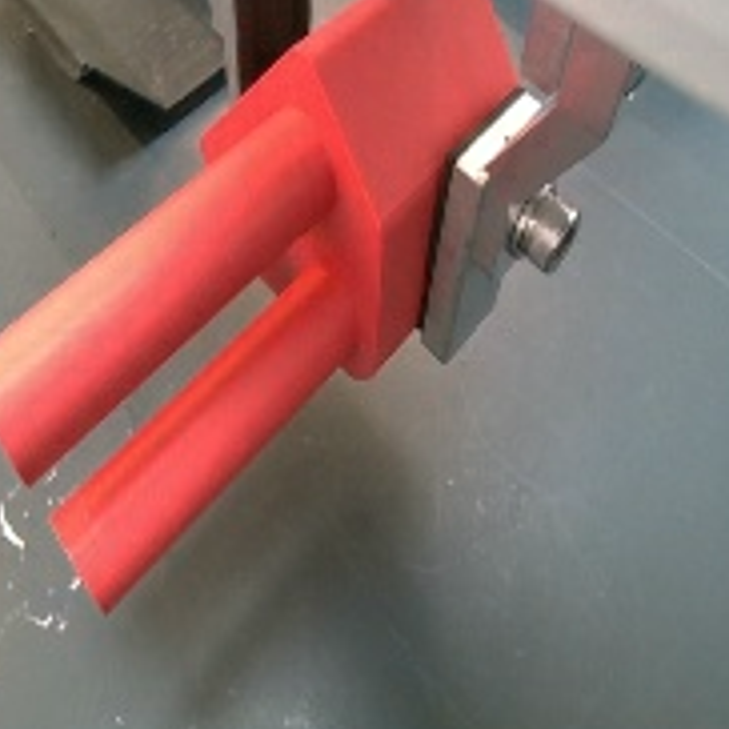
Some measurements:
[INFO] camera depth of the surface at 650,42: 64 millimeters
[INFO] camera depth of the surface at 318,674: 161 millimeters
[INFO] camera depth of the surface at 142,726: 153 millimeters
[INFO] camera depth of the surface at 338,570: 172 millimeters
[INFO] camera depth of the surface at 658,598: 172 millimeters
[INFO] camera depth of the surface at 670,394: 198 millimeters
